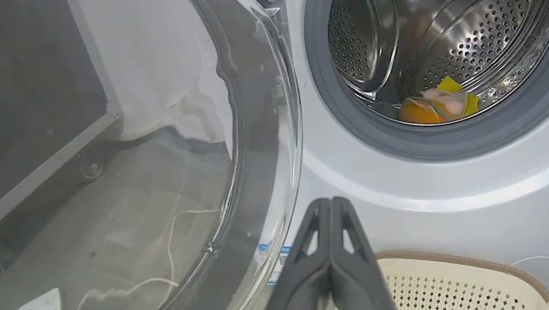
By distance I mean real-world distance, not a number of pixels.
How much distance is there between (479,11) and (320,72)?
18.33 inches

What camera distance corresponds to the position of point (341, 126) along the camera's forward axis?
19.31 inches

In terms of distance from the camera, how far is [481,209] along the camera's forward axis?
1.562 ft

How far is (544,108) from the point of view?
15.65 inches

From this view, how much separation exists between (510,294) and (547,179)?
7.67 inches

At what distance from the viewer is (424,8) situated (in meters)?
0.718

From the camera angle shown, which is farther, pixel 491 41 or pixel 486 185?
pixel 491 41

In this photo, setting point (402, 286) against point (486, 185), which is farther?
point (402, 286)

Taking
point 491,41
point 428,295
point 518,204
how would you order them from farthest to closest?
point 491,41, point 428,295, point 518,204

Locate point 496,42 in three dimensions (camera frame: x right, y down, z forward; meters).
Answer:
(0.451, -0.233, 0.670)

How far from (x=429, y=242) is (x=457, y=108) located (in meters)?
0.266

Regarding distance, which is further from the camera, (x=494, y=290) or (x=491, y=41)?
(x=491, y=41)

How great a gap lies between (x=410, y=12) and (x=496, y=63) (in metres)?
0.209

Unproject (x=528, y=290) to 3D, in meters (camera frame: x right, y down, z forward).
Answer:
(0.378, 0.203, 0.453)

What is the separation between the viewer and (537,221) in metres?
0.460

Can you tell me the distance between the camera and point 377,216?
0.533 m

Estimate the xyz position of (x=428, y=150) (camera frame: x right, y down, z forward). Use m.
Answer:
(0.218, -0.007, 0.473)

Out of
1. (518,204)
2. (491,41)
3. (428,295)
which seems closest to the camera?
(518,204)

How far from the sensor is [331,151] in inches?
20.25

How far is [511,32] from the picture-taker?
2.098 ft

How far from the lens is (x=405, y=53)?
779 millimetres

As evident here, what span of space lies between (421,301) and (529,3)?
58.7 centimetres

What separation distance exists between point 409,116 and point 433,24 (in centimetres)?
21.9
